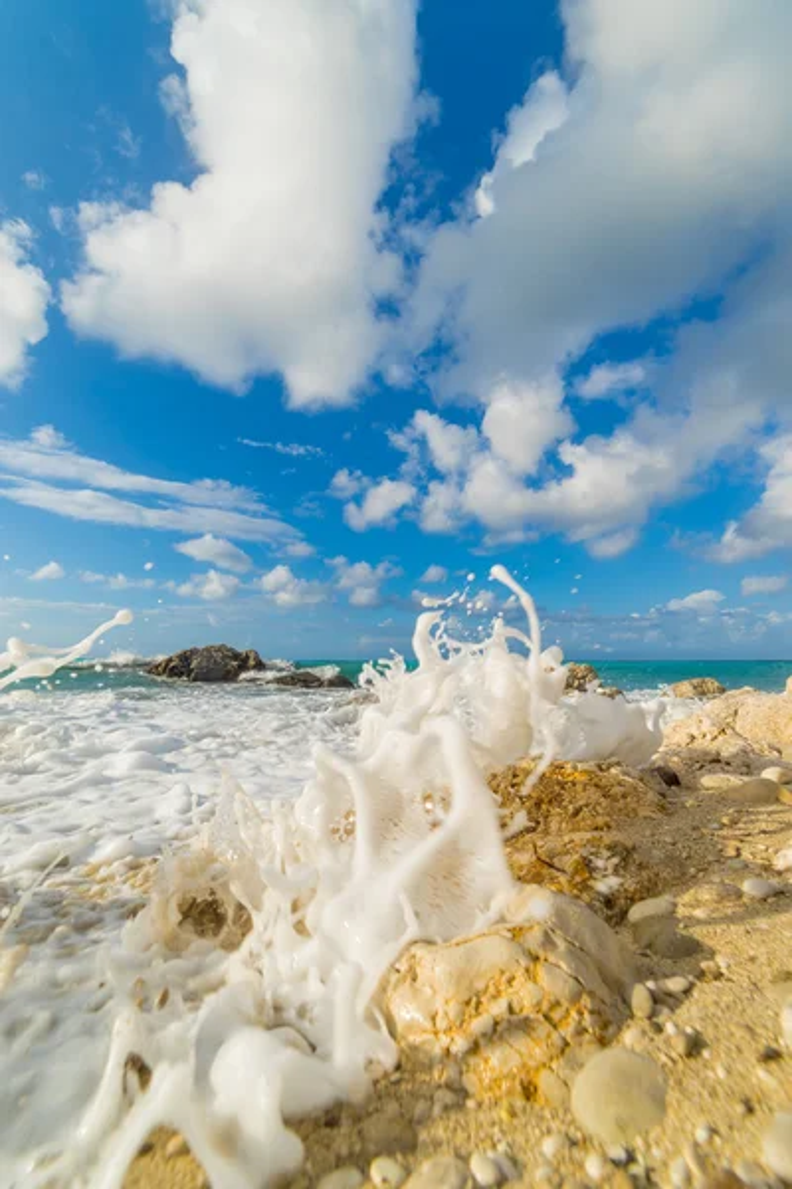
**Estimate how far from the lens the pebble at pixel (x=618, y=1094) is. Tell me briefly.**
Estimated at 64.2 cm.

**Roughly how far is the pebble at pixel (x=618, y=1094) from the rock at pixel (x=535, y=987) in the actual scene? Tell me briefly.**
I get 12.1 cm.

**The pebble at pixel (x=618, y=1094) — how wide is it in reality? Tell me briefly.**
9.1 cm or so.

